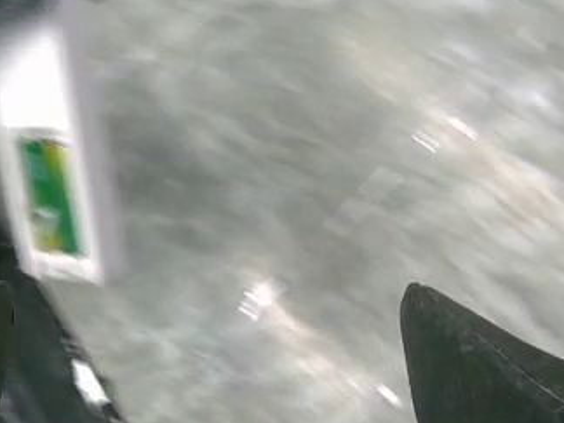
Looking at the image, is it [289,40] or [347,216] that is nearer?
[347,216]

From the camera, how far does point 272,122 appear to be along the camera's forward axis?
0.407 metres

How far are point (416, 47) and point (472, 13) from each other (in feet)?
0.110

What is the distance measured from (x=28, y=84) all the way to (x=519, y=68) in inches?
9.66

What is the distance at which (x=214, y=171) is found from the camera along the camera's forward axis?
0.415 meters

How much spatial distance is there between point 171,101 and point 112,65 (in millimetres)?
60

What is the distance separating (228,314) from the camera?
392mm

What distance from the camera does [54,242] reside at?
0.847ft

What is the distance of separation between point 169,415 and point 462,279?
0.594 feet

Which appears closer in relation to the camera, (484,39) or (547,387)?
(547,387)

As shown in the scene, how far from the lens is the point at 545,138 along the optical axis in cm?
34.7

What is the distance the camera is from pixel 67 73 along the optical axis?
9.12 inches

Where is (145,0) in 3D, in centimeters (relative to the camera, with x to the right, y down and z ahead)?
(-9.4, -14.4, 46.4)

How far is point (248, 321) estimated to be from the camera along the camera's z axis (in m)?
0.386

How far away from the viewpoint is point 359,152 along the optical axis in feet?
1.255

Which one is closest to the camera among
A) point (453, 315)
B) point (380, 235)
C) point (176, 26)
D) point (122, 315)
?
point (453, 315)

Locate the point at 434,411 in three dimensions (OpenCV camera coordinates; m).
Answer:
(0.028, 0.037, 0.127)

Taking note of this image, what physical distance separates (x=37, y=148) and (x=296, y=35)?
0.690 ft

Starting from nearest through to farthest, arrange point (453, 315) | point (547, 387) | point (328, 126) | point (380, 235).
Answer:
1. point (547, 387)
2. point (453, 315)
3. point (380, 235)
4. point (328, 126)

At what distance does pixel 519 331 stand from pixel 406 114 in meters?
0.126

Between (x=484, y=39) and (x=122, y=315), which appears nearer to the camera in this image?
(x=484, y=39)

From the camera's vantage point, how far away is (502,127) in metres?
0.356

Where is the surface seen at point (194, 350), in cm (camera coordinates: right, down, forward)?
(-5.1, 8.1, 39.5)
